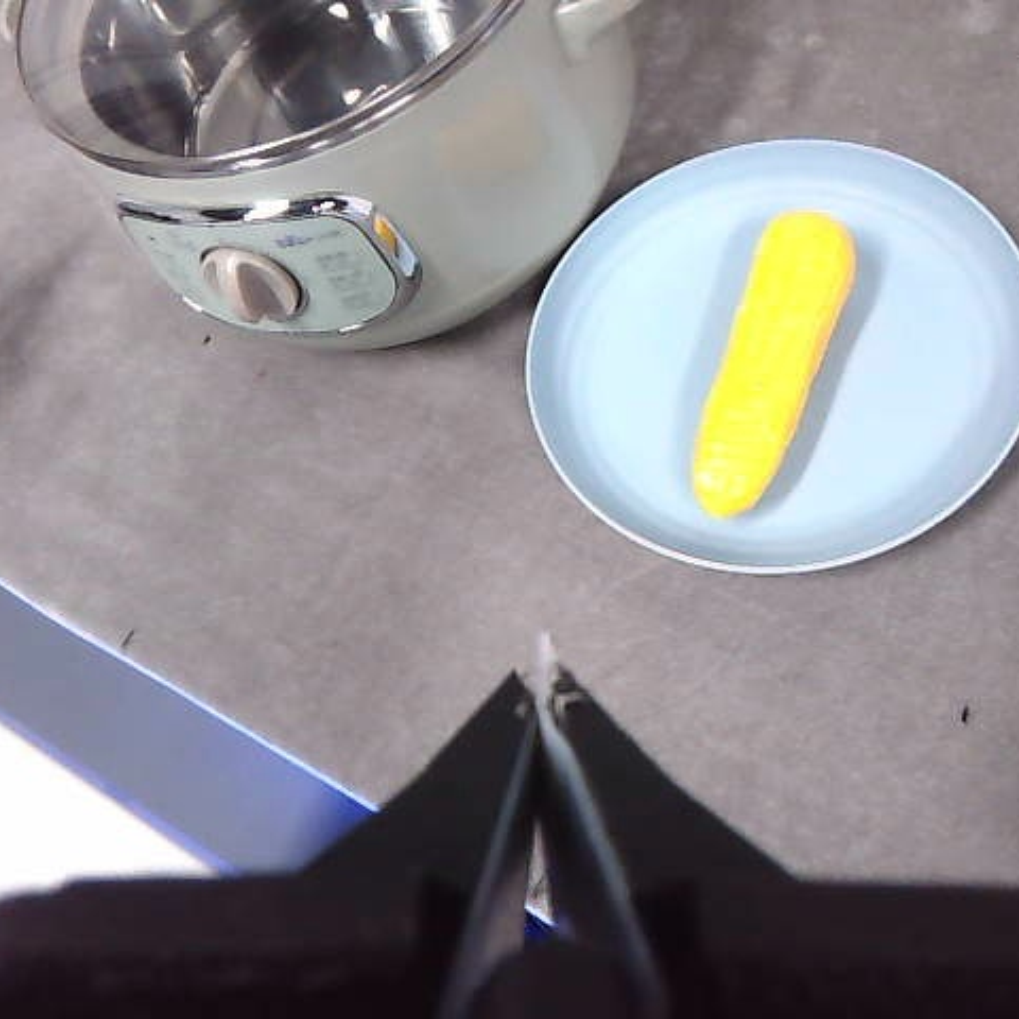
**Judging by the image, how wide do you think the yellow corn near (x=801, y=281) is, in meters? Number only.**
0.034

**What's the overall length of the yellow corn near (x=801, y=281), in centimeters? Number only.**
12.8

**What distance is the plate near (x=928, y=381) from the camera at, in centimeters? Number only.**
38.3

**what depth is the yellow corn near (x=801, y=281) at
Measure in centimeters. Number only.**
37.3

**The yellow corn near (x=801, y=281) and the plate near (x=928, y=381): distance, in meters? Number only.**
0.066

